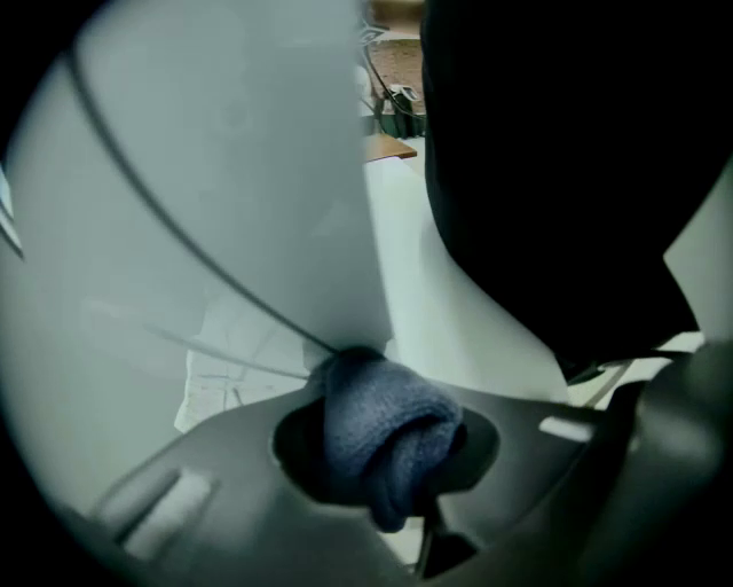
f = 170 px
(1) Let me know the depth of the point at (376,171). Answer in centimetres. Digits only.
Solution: 48.3
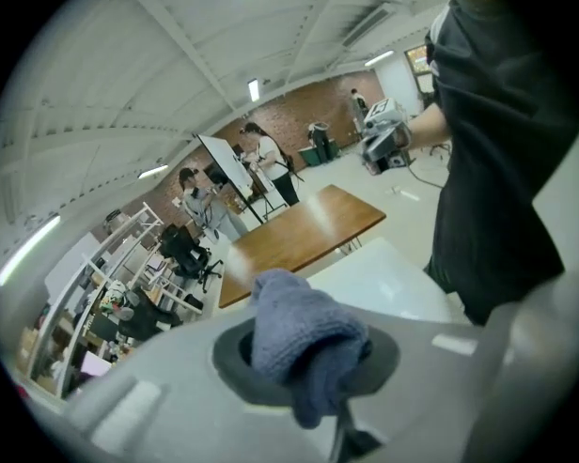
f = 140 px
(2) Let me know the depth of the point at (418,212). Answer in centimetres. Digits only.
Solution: 126.8
